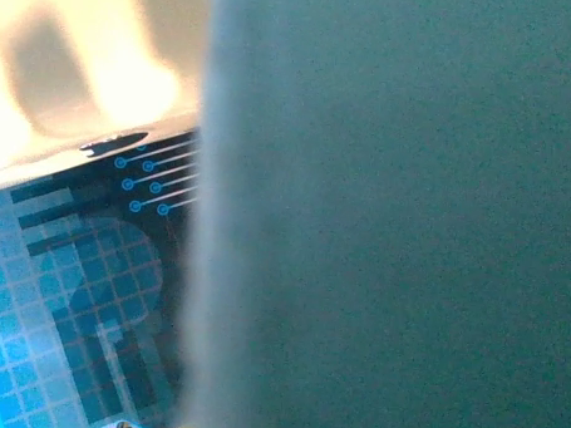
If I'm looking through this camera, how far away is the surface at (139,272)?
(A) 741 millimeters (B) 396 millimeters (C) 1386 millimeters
A
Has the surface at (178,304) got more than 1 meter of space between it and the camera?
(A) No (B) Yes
A
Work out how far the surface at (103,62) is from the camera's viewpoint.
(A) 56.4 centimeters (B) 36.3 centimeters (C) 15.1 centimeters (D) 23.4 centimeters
D
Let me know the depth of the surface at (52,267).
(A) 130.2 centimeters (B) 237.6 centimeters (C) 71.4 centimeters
C
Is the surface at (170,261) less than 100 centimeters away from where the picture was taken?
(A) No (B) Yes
B
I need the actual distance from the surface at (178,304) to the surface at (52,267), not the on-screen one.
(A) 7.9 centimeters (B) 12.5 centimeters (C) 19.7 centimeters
C
